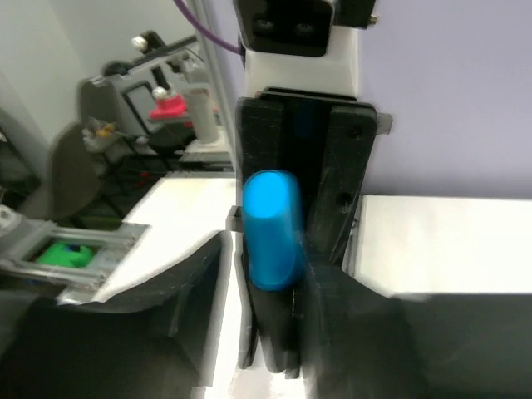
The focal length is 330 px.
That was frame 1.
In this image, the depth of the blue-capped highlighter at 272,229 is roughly 0.101 m.
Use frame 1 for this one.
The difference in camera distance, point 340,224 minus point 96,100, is -2.561 m.
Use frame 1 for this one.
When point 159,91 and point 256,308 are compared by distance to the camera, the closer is point 256,308.
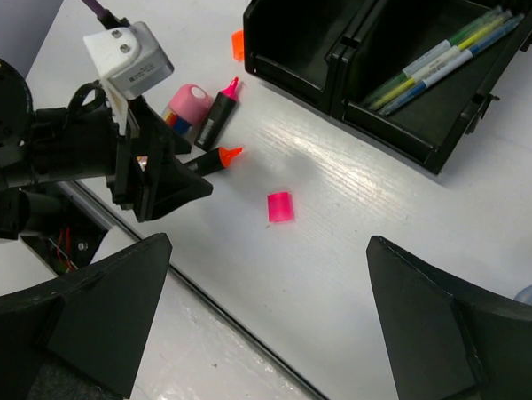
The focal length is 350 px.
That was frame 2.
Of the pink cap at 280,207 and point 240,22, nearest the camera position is the pink cap at 280,207.
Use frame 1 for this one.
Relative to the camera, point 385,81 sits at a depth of 0.661 m.
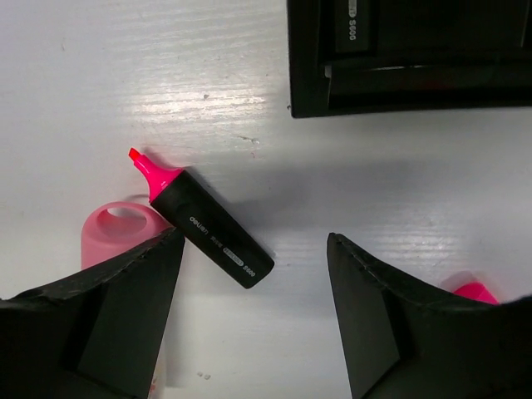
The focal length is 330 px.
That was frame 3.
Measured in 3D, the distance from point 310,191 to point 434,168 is 0.066 m.
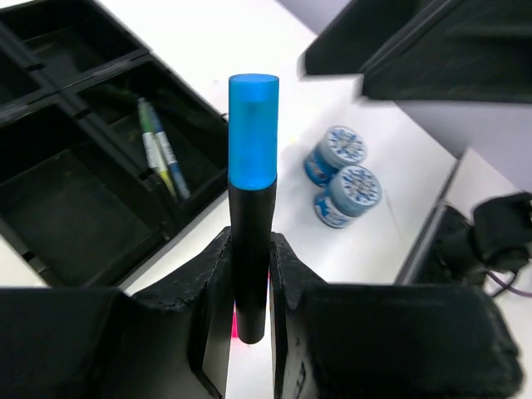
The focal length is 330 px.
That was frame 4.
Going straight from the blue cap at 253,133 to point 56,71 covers 0.437 m.
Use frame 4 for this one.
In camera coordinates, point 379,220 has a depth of 0.503 m.
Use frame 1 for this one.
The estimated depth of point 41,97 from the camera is 2.484 m.
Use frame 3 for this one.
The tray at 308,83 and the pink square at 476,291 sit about 0.150 m from each other.
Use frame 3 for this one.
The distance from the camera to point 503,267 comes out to 0.182 m.
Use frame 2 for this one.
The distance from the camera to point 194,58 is 0.474 m.
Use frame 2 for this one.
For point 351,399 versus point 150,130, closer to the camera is point 150,130.
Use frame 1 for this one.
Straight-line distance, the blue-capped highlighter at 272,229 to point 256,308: 0.049 m.
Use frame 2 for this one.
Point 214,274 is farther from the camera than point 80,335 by 0.334 m.
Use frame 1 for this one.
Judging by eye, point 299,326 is 0.141 m from the camera.
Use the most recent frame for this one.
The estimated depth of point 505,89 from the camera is 0.120 m.
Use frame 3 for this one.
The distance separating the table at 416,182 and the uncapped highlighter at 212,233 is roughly 0.112 m.
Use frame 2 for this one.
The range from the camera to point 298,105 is 0.399 m.
